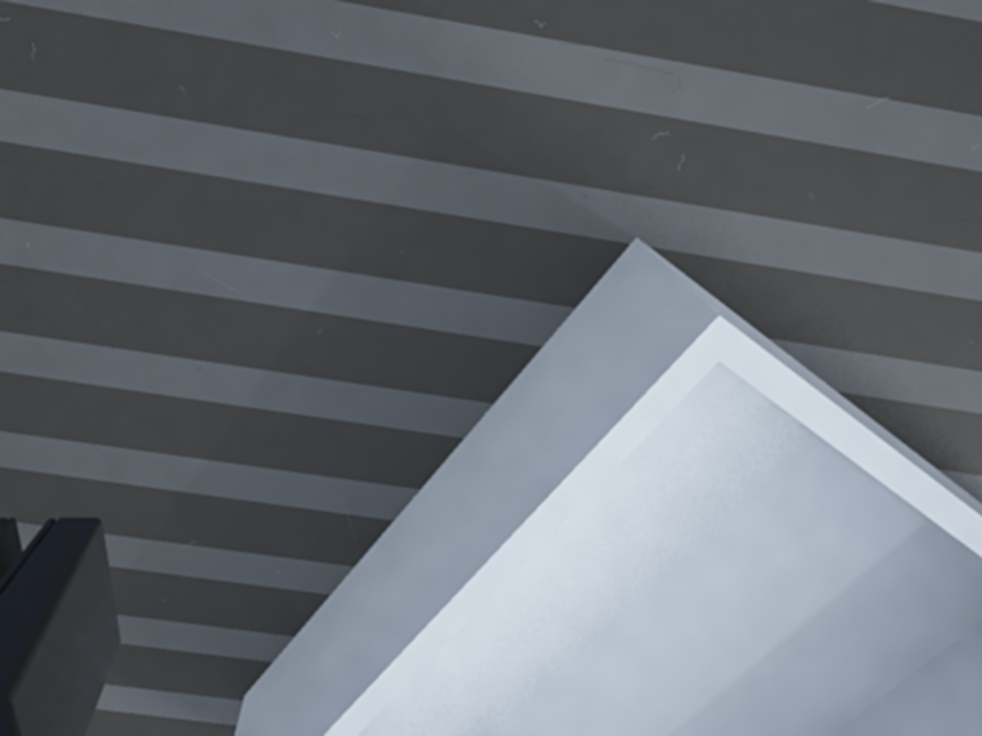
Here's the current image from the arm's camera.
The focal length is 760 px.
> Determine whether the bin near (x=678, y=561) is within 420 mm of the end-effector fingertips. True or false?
True.
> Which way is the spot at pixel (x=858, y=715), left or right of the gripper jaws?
Right.
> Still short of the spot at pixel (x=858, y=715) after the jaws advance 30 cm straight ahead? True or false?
False.
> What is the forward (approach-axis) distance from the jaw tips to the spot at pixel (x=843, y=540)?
~13.7 cm.
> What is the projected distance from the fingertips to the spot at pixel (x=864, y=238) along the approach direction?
~13.6 cm.
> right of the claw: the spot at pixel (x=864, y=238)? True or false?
True.
